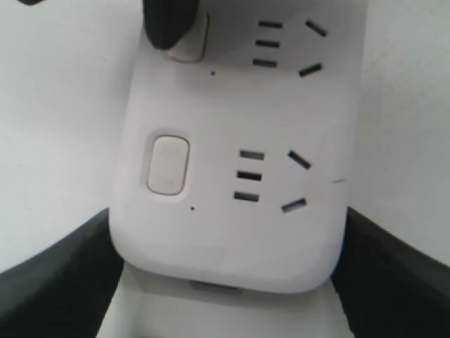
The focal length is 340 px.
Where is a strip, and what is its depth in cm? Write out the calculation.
Pixel: (232, 239)
Endpoints: (124, 127), (351, 150)
Size in pixels = sqrt((351 - 124)^2 + (150 - 127)^2) = 228 px
Real size ≈ 6.7 cm
Depth = focal length * real size / size in pixels = 340 * 6.7 / 228 = 10.0 cm
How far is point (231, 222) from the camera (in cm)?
9.7
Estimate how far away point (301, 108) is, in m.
0.101
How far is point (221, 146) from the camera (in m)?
0.100
